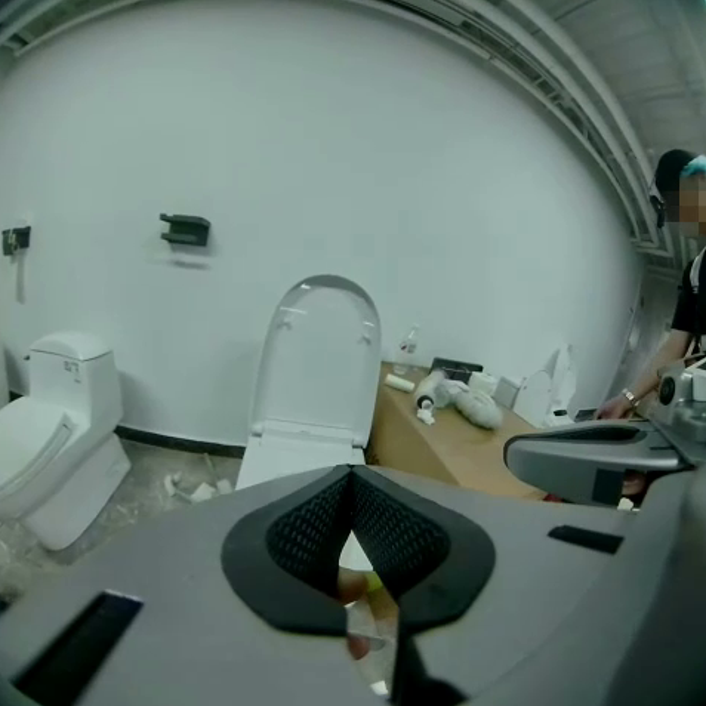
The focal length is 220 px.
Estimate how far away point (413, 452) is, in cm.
53.1
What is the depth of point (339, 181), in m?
0.748
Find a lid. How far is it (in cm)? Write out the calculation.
Position in the image: (318, 369)
Edges: (311, 424), (329, 276)
Apparent size = sqrt((329 - 311)^2 + (424 - 276)^2) = 149 px
Physical size: about 48.1 cm
Depth = focal length * physical size / apparent size = 220 * 48.1 / 149 = 71.0 cm
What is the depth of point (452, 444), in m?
0.518
